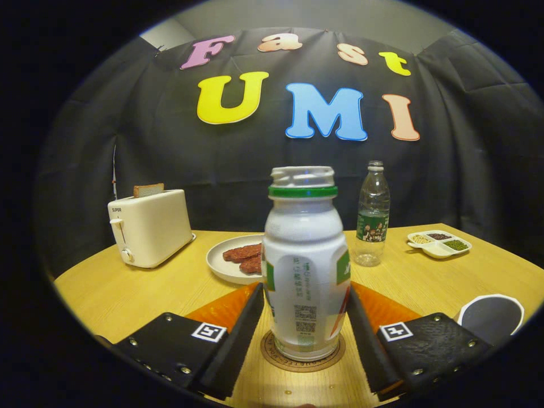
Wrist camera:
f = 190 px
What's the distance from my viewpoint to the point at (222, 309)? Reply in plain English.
From the lens, the point at (222, 309) is about 0.093 m away.

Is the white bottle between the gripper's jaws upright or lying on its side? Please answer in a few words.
It is upright.

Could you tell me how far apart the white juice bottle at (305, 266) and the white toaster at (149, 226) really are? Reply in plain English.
The white toaster at (149, 226) lies at a distance from the white juice bottle at (305, 266) of about 0.326 m.

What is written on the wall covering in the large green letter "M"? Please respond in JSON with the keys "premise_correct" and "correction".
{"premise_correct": false, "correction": "The large letter M is blue, not green."}

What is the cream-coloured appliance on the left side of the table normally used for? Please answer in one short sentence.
It is normally used for toasting slices of bread.

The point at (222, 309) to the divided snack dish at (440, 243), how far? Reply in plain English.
The point at (222, 309) and the divided snack dish at (440, 243) sit about 0.425 m from each other.

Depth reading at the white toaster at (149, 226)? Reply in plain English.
The white toaster at (149, 226) appears at a camera distance of 0.295 m.

